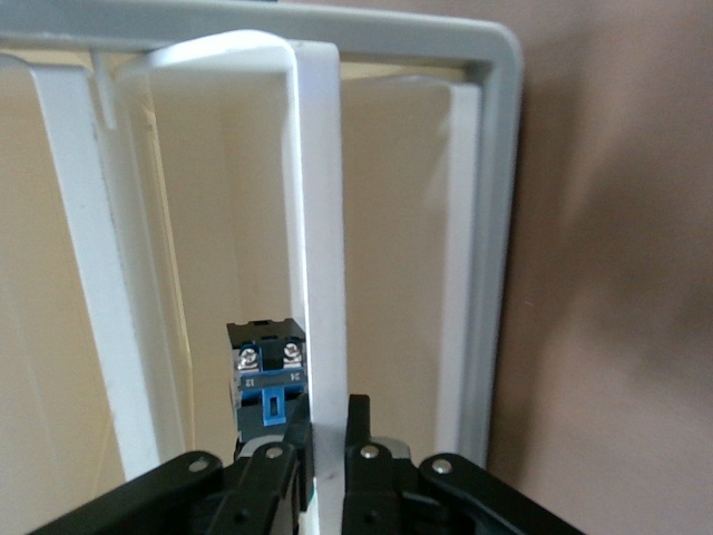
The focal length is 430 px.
(1) How far into the scene is point (662, 264), counting from the camera?
[A] 0.050 meters
[B] 0.129 meters
[C] 0.081 meters
[D] 0.207 meters
Solution: B
(2) Say which is nearer to the lens: point (577, 35) or point (75, 217).
[A] point (75, 217)
[B] point (577, 35)
Solution: A
(3) Kindly provide the distance between point (365, 451) and point (75, 217).
[A] 0.109 meters
[B] 0.073 meters
[C] 0.164 meters
Solution: A
(4) Please report the distance between the lens and point (469, 435).
[A] 0.125 meters
[B] 0.204 meters
Solution: B
(5) What's the distance from my viewpoint to point (675, 350)?
[A] 0.059 meters
[B] 0.276 meters
[C] 0.128 meters
Solution: C
(6) What's the camera's distance to point (365, 451)?
[A] 0.203 meters
[B] 0.349 meters
[C] 0.069 meters
[D] 0.118 meters
Solution: D
